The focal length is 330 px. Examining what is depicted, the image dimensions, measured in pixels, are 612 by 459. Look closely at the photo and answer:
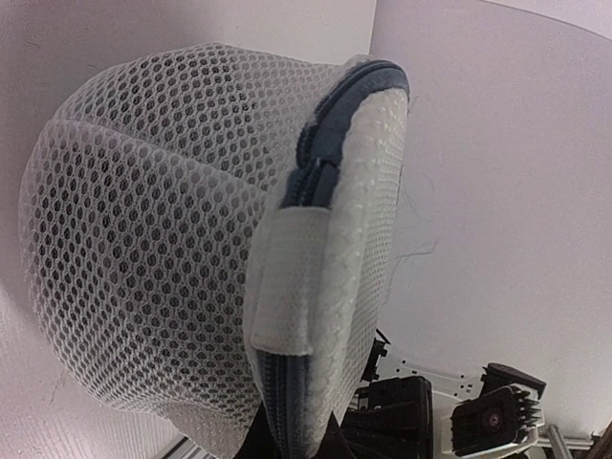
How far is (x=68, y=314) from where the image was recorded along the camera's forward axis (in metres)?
0.097

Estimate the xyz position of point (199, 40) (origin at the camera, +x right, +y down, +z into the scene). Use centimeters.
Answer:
(-6.4, -11.9, 18.2)

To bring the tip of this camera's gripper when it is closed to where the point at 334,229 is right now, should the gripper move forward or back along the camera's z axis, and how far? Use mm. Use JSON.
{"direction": "back", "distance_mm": 31}

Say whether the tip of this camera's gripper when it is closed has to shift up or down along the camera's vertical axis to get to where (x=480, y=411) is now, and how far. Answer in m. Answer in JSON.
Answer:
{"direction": "down", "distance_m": 0.058}

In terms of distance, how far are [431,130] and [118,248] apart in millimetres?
701

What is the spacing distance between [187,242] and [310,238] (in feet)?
0.153

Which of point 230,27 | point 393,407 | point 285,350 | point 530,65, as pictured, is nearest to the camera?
point 285,350

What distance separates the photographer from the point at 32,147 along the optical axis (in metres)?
0.103

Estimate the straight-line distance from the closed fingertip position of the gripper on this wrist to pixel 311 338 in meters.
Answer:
0.046

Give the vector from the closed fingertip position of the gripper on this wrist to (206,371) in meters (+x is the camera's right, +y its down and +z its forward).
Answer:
(-0.029, -0.005, 0.003)

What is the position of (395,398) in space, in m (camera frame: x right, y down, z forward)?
(0.070, 0.126, 0.207)

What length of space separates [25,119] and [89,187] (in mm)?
53

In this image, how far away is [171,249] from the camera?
0.093 metres

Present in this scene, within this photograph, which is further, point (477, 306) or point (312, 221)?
point (477, 306)

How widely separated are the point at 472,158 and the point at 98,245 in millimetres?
721

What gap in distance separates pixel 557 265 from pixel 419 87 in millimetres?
526

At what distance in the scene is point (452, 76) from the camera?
629 mm

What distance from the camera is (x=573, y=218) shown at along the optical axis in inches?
22.25

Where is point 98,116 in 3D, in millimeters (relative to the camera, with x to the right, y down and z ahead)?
(-71, -39, 97)

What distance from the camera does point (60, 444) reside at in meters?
0.128

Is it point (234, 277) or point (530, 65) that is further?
point (530, 65)

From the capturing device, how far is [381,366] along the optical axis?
20.96 inches

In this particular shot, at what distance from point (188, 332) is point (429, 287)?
2.304ft

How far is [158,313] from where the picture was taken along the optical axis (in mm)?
95

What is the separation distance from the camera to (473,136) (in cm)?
63.1

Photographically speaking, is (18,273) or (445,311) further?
(445,311)

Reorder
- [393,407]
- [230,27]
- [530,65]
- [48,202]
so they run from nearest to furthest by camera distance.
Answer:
[48,202]
[393,407]
[230,27]
[530,65]
